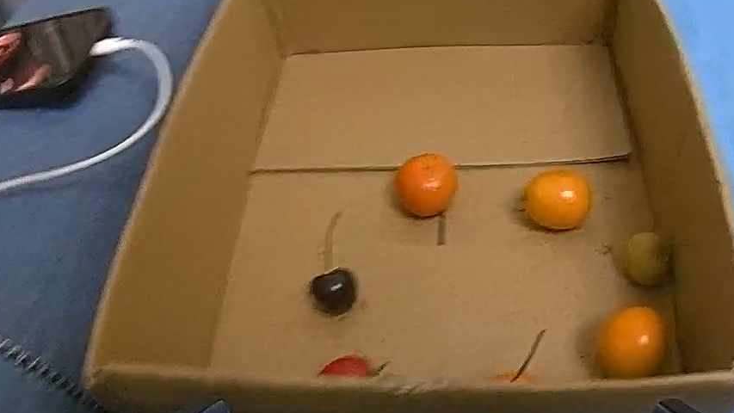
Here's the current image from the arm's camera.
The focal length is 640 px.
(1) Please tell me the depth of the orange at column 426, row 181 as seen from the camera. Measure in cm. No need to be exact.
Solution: around 38 centimetres
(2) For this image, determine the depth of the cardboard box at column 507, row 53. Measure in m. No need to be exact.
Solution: around 0.48 metres
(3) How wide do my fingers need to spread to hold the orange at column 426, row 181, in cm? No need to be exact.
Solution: around 4 centimetres
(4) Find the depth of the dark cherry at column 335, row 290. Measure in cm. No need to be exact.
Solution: around 35 centimetres
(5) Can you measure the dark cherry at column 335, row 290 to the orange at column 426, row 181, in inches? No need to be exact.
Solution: around 3 inches
